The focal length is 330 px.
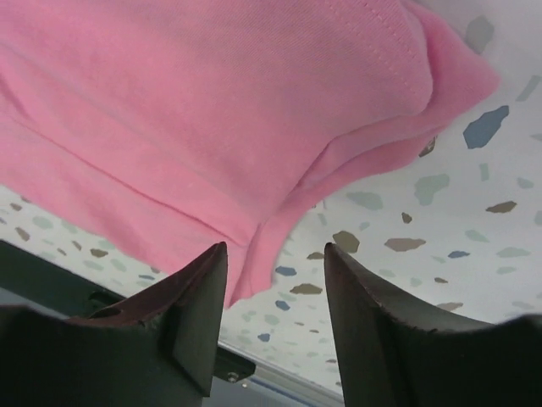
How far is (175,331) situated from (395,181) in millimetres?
134

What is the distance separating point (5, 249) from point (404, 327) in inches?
15.47

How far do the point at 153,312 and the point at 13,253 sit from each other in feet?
1.129

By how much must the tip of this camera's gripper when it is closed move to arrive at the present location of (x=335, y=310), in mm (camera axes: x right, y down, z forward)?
(22, 19, -30)

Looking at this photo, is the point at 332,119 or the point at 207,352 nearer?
the point at 207,352

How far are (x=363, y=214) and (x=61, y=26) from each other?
166 mm

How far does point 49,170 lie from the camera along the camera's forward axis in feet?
0.725

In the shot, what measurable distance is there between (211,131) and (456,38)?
104 millimetres

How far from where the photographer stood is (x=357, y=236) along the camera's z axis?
0.675 ft

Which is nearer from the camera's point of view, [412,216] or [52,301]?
[412,216]

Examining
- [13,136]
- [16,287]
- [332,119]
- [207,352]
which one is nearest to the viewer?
[207,352]

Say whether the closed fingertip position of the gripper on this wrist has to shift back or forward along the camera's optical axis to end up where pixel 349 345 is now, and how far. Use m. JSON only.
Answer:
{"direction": "back", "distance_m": 0.052}

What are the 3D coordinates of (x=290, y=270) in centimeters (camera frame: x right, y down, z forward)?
(0.9, 4.5, 24.5)

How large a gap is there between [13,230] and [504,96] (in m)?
0.372

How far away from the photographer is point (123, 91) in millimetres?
146

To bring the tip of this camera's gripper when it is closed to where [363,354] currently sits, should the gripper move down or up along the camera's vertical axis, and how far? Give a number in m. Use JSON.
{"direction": "down", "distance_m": 0.018}

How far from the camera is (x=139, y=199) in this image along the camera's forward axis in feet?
0.717

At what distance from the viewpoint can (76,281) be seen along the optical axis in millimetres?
336

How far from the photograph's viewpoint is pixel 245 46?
4.94 inches

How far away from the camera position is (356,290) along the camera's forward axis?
3.55 inches

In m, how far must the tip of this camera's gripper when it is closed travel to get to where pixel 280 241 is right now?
0.070

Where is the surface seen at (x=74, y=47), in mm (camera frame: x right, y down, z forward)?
(-84, -67, 136)

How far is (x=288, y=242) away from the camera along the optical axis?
22.4 centimetres

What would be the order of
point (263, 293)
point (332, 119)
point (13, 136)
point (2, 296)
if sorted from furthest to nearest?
point (2, 296), point (263, 293), point (13, 136), point (332, 119)

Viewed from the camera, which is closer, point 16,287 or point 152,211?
point 152,211

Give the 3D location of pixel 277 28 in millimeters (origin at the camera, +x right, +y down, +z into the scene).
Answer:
(0, -64, 118)

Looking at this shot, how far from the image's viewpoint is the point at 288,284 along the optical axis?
260 mm
